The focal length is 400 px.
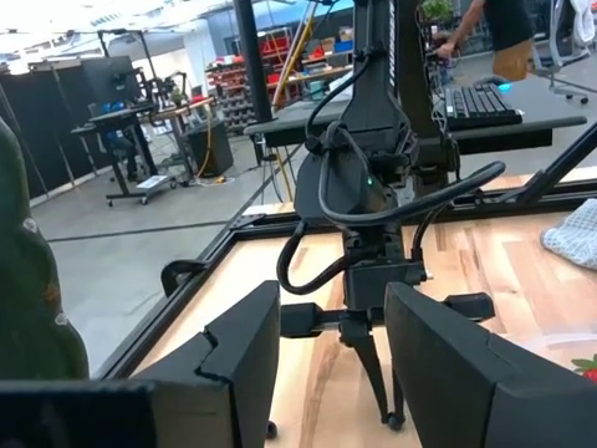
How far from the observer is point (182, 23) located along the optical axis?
17.536 feet

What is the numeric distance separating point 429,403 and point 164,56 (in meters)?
6.034

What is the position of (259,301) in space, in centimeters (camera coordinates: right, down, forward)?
(-0.9, 1.7, 9.0)

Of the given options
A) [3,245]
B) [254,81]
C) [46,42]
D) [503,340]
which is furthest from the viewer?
[46,42]

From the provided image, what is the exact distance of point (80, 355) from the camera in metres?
0.161

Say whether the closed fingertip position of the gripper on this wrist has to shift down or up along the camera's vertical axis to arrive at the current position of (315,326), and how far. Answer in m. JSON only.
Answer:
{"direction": "down", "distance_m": 0.081}

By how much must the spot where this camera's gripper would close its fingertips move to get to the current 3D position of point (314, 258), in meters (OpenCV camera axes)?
(0.024, 0.055, 0.768)

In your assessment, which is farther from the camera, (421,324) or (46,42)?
(46,42)

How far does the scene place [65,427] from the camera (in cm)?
3.6

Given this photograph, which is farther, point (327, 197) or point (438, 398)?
point (327, 197)

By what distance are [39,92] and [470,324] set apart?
594.5 cm

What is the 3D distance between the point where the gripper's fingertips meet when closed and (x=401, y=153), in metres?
0.299

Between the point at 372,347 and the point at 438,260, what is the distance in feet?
1.435

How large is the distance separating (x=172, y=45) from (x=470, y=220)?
17.988ft

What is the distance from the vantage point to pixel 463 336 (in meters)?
0.073

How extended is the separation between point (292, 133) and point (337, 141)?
100.4 centimetres

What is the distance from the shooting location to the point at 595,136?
82.8 centimetres

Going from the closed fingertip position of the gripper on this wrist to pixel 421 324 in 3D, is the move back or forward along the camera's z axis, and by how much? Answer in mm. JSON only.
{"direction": "back", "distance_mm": 29}

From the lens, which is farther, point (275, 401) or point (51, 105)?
point (51, 105)

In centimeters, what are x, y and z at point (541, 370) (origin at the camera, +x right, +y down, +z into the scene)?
(3.7, 2.2, 6.1)

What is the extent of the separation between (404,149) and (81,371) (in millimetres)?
324

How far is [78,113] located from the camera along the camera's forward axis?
5.083 m

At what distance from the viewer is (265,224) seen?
1.070 metres

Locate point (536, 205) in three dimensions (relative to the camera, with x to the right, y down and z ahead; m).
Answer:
(0.520, -0.039, 0.876)

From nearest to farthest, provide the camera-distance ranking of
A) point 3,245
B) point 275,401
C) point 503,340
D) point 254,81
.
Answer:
point 503,340, point 3,245, point 275,401, point 254,81

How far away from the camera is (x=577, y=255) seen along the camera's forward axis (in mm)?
671

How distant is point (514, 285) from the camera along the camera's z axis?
63.8 cm
